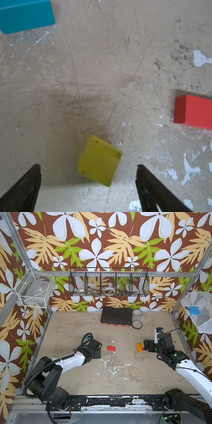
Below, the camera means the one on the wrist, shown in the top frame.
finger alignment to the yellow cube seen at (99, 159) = Right 1.0 cm, up 0.6 cm.
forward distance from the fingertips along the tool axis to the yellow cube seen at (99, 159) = 0.7 cm.
